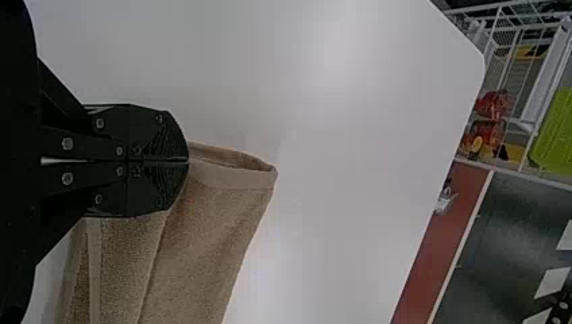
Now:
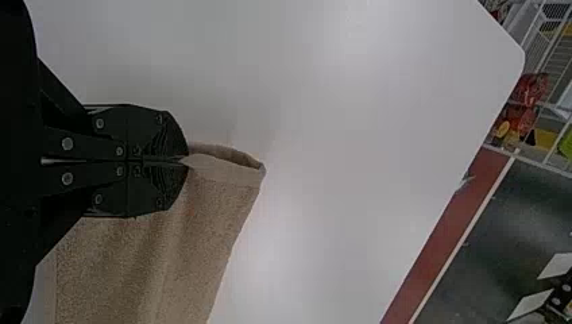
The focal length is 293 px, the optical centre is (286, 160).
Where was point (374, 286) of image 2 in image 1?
[372, 298]
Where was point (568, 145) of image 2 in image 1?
[537, 153]
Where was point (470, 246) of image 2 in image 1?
[463, 267]
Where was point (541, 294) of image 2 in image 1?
[541, 315]
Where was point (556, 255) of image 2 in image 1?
[548, 272]
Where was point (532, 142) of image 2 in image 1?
[504, 156]
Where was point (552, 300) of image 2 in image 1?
[553, 320]
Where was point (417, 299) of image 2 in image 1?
out of view
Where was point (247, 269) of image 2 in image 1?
[239, 277]
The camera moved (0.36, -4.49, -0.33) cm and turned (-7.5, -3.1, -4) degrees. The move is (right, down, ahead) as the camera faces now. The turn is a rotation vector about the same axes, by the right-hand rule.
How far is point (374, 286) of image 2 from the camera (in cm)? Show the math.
In image 1: (372, 298)
Lens distortion: small
Without the rotation = (372, 298) rotated by (7.5, 3.1, 4) degrees = (376, 261)
Disparity in y = 261 - 286 = -25 px
Pixels from centre = 261 - 160 = 101 px
Depth = (focal length × move down - pixels from centre × move ahead) / disparity = (293 × (-4.49) - 101 × (-0.33)) / (-25) = (-1315.57 - (-33.33)) / (-25) = -1282.24 / (-25) = 51.3 cm
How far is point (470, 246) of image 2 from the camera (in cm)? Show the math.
In image 1: (463, 267)
Lens distortion: small
Without the rotation = (463, 267) rotated by (7.5, 3.1, 4) degrees = (471, 240)
Disparity in y = 240 - 246 = -6 px, too small to triangulate
Depth ≈ 288.7 cm
